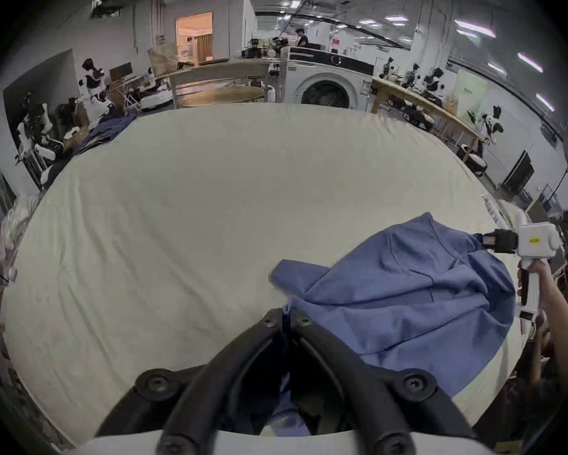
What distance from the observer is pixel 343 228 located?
27.3 centimetres

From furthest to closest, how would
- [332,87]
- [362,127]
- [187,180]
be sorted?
[332,87] → [362,127] → [187,180]

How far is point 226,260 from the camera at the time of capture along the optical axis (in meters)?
0.222

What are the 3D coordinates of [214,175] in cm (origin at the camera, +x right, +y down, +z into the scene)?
(-13.4, -10.0, 32.0)

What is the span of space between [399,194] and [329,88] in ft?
3.456

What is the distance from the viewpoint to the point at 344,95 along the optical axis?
39.09 inches

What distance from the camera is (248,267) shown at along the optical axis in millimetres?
220

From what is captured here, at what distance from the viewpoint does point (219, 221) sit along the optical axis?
0.257 meters

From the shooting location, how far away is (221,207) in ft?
0.897

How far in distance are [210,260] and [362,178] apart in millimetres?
338

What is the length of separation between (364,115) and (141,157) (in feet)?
2.908

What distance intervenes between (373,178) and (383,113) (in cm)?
396.1

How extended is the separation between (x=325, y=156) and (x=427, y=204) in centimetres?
27.6

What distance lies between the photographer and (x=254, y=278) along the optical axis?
0.213 metres

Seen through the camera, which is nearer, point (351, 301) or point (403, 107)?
point (351, 301)

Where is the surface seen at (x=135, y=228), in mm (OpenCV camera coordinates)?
(-242, 0, 230)

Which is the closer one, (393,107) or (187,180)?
(187,180)

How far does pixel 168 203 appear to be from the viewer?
0.879 ft

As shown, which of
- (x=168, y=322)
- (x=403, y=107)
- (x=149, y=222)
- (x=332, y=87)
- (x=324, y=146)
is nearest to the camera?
(x=168, y=322)

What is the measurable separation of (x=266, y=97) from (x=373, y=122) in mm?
971

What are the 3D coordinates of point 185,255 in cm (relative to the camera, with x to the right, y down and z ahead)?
(-13.3, 3.7, 21.8)

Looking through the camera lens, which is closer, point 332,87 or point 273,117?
point 273,117

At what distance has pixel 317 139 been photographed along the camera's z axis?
45.2cm
